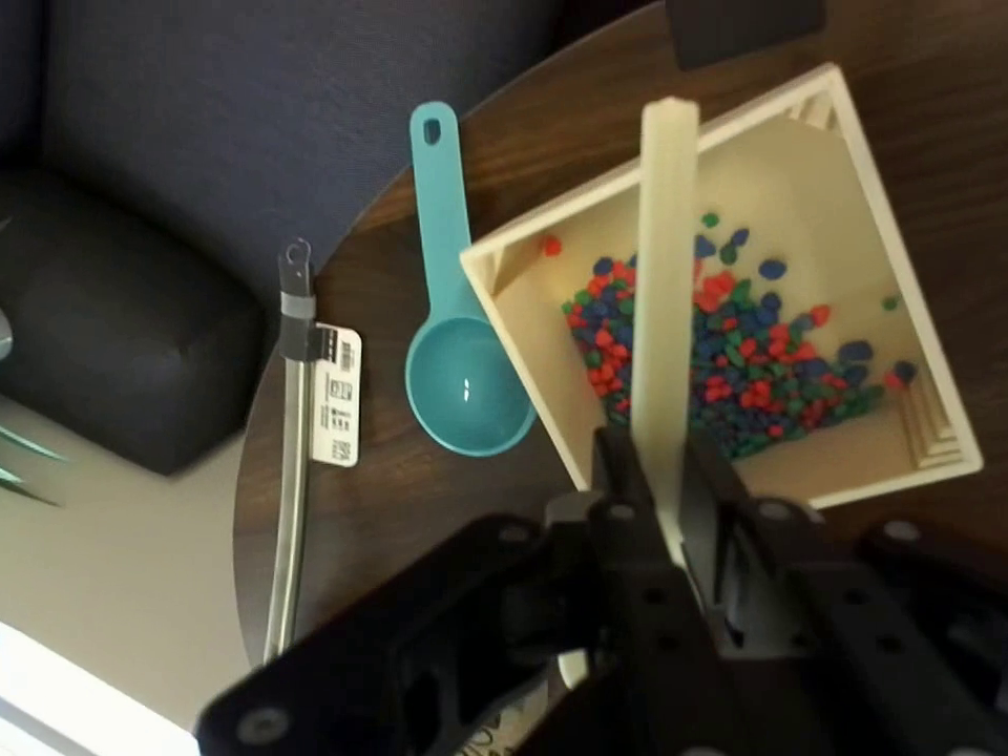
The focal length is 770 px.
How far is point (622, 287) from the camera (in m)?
0.31
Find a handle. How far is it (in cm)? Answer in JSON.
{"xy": [437, 159], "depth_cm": 31.5}
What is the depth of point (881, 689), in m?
0.08
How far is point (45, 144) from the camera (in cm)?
121.8
